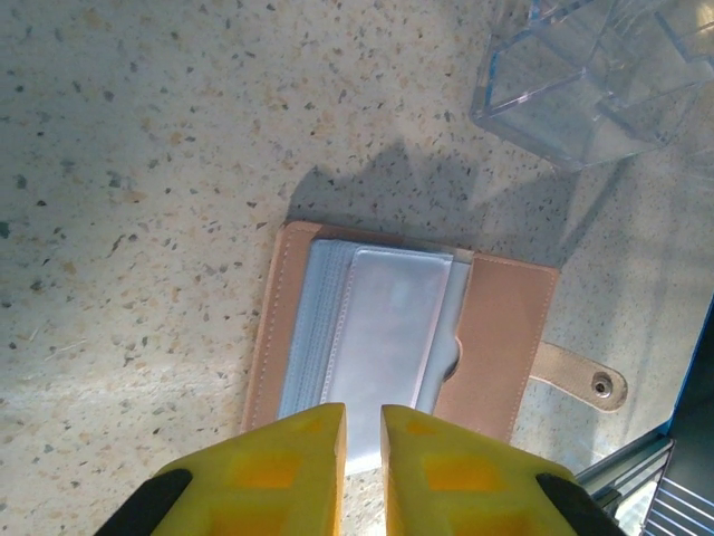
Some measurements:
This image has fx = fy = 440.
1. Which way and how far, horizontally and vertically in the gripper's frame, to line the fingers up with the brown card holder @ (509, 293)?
Right by 7.2 centimetres / down by 3.6 centimetres
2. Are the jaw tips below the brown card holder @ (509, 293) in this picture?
Yes
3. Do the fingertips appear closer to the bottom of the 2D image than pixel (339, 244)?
Yes
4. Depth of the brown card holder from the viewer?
21.5 centimetres
